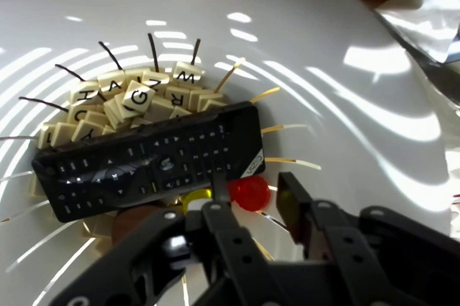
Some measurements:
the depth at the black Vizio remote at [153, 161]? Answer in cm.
approximately 22.1 centimetres
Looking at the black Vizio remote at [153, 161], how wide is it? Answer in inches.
approximately 2.2 inches
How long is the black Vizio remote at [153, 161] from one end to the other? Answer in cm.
approximately 15.8 centimetres
